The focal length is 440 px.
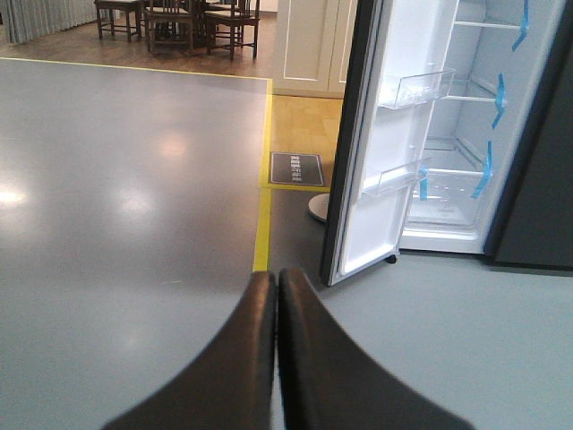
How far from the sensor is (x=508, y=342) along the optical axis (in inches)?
54.29

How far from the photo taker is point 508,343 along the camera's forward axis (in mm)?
1375

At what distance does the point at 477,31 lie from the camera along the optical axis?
1.827m

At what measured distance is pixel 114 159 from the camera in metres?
2.438

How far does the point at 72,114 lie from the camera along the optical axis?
3085mm

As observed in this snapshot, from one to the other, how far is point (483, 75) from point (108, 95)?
9.244ft

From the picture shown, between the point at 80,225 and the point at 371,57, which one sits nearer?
the point at 371,57

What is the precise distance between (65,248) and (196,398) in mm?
1803

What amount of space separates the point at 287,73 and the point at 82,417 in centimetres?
333.9

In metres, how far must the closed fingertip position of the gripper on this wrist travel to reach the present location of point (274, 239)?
1.693

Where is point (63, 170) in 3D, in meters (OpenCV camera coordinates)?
(-1.087, -0.131, 2.282)

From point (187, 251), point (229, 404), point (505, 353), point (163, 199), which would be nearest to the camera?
point (229, 404)

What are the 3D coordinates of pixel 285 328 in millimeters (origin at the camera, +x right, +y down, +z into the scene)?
(2, 31, 103)

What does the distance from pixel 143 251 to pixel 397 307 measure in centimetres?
94.6

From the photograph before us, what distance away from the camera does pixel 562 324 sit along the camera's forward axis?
1.463 metres

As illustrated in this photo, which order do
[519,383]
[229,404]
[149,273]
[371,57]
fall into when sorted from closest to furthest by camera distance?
1. [229,404]
2. [371,57]
3. [519,383]
4. [149,273]

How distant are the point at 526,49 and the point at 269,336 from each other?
172.7cm

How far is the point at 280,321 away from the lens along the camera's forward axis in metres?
0.108

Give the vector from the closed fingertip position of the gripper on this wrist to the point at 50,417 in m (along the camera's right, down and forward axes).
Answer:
(-0.539, 0.498, 0.948)

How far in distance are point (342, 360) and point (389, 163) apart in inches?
54.39

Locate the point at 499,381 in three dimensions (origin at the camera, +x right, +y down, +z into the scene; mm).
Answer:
(621, 514, 1241)

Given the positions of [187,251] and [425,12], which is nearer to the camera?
[425,12]

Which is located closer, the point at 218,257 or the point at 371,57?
the point at 371,57

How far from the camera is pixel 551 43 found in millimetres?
1402

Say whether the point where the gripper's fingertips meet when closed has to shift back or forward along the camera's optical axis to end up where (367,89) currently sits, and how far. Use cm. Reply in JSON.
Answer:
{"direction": "forward", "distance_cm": 106.6}

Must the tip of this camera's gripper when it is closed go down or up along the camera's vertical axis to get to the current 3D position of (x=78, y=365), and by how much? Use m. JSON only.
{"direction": "down", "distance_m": 0.428}

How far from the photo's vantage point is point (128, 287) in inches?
59.25
